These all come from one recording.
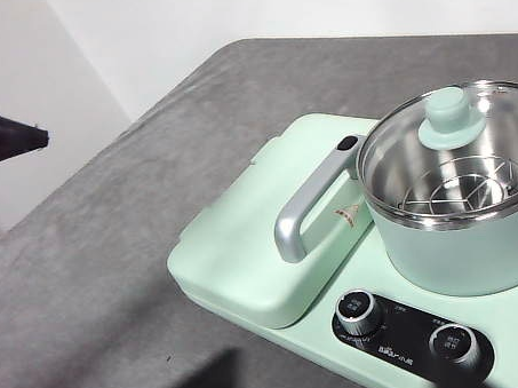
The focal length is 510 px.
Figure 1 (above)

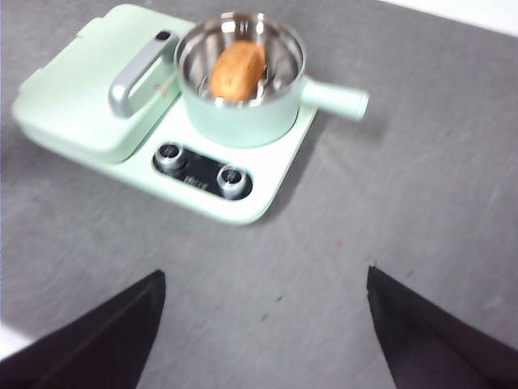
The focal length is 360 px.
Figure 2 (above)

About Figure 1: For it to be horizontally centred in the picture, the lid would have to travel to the left.
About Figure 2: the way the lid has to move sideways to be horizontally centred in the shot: right.
